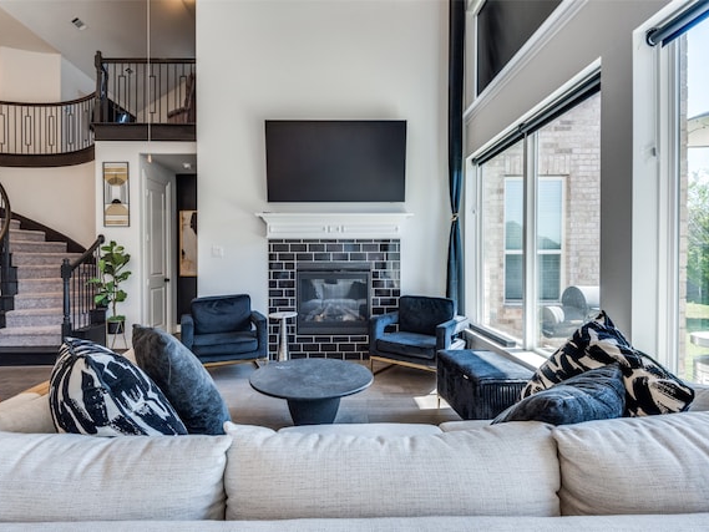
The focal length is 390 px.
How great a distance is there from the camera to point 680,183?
6.55 ft

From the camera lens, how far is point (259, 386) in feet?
7.58

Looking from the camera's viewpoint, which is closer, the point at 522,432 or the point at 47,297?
the point at 522,432

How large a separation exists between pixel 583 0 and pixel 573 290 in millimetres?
1795

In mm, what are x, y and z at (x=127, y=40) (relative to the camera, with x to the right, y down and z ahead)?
(-3723, -3697, 6298)

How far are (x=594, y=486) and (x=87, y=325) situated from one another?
5441mm

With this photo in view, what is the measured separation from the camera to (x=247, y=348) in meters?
3.81

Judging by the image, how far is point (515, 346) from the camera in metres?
3.39

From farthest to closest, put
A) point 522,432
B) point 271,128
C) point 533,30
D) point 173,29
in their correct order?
point 173,29 > point 271,128 > point 533,30 > point 522,432

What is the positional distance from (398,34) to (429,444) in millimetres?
4833

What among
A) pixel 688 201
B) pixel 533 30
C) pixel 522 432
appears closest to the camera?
pixel 522 432

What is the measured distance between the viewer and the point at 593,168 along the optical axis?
8.49 ft

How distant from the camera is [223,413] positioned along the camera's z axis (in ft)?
4.85

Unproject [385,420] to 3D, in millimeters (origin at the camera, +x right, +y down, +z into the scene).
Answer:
(223, 1126, 2870)

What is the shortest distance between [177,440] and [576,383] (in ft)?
3.46

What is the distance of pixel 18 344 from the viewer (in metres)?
4.38

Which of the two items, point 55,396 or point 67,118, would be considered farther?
point 67,118

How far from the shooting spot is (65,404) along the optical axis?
92 cm

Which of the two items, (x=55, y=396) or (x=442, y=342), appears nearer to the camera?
(x=55, y=396)

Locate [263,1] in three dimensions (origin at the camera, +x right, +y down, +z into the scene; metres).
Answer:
(-1.05, -3.02, 4.45)

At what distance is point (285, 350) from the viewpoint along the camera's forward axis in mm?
4194

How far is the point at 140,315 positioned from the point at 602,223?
4933mm

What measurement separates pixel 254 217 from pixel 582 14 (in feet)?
11.4
